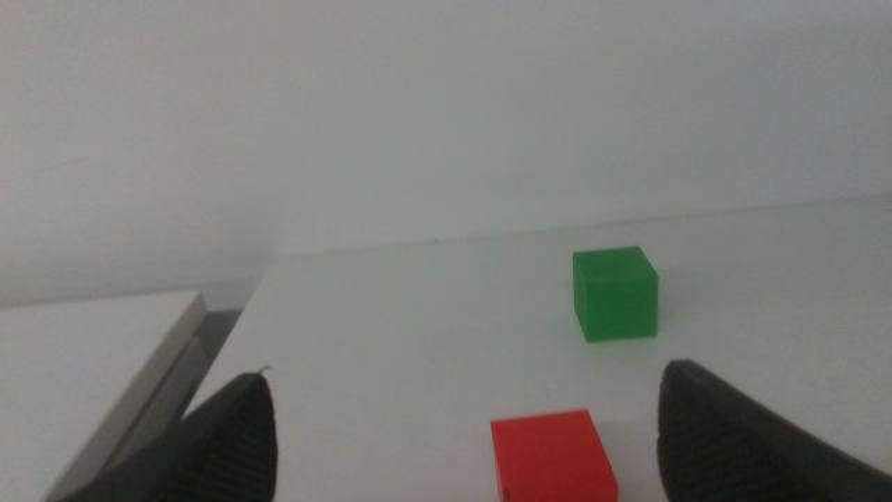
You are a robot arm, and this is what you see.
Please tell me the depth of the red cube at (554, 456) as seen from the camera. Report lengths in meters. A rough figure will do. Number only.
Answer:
0.30
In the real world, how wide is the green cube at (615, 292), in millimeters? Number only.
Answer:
60
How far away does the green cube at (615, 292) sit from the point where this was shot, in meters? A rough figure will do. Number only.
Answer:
0.45
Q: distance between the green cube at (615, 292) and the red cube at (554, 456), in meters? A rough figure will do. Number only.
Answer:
0.18
